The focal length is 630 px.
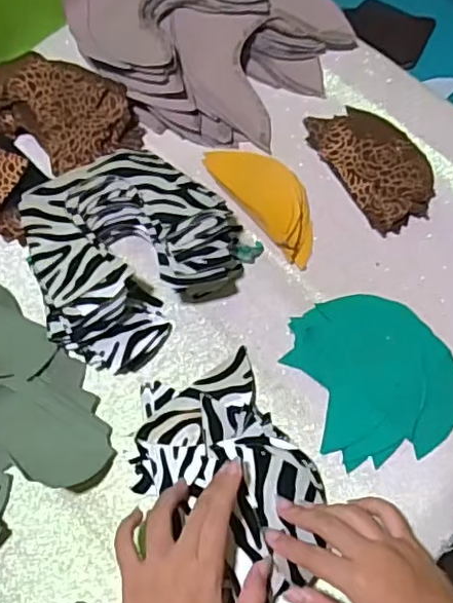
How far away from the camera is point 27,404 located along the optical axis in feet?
1.66

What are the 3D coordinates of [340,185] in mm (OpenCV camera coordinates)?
(107, -109, 596)

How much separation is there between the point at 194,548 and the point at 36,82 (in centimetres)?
46.7

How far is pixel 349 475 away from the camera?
19.34 inches

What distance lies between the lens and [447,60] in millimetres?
827

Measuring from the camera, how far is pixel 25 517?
19.24 inches

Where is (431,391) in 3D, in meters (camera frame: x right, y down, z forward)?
(0.166, 0.073, 0.507)

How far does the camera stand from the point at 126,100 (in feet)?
2.03

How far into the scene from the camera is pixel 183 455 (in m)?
0.48

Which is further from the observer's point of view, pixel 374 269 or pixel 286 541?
pixel 374 269

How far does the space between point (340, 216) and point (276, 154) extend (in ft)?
0.30

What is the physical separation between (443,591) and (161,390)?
0.25 metres

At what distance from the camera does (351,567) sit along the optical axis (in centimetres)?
40.6

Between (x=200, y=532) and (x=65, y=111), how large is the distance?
1.373ft

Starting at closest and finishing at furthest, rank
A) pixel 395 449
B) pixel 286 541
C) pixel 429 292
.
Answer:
pixel 286 541
pixel 395 449
pixel 429 292

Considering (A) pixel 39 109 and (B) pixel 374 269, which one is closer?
(B) pixel 374 269

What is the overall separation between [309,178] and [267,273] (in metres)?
0.11

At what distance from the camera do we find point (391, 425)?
500 millimetres

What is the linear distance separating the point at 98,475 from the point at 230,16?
0.45 metres

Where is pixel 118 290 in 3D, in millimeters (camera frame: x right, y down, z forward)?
(-87, -9, 509)

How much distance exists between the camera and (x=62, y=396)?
0.52 metres

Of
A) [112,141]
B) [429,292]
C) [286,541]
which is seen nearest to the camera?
[286,541]
